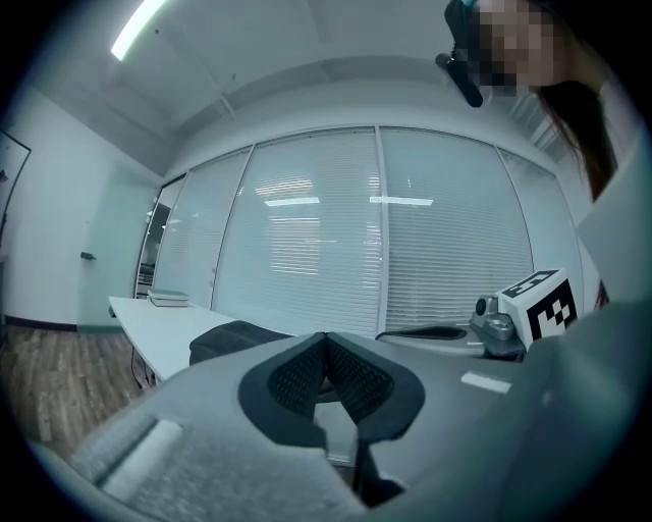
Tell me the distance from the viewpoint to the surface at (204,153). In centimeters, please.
The depth is 150 centimetres.
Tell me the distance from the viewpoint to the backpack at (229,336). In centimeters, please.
The depth is 39 centimetres.
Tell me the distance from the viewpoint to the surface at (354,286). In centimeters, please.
The depth is 80 centimetres.
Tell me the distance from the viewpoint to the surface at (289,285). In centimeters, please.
The depth is 87 centimetres.
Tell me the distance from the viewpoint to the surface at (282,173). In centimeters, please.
The depth is 108 centimetres.
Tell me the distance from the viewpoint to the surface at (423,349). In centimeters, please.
The depth is 11 centimetres.
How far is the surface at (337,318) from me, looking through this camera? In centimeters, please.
Roughly 78 centimetres from the viewpoint.
